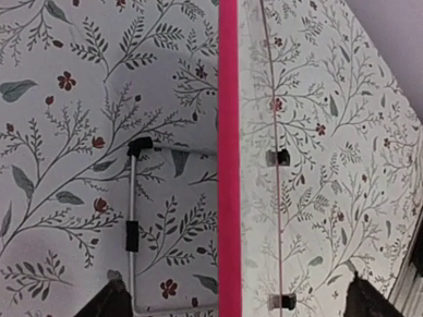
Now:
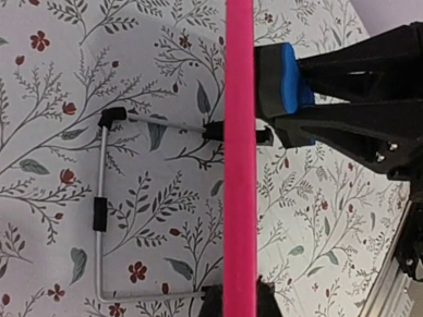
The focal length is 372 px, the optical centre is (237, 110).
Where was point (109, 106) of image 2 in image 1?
[135, 137]
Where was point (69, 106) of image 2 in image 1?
[98, 140]
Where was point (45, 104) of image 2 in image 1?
[76, 139]
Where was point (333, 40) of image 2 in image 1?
[341, 57]
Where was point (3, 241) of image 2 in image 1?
[45, 266]
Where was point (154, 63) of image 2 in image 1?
[173, 95]
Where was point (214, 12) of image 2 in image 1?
hidden
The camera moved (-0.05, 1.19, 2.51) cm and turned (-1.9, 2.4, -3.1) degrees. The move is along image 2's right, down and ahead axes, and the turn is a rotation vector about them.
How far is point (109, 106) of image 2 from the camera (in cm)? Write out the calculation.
Same point in image 1: (135, 137)
Lens distortion: too large to triangulate
Depth by eye ≈ 29.3 cm
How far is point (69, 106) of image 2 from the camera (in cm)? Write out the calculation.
Same point in image 1: (98, 140)
Lens distortion: too large to triangulate
Depth by eye ≈ 27.0 cm
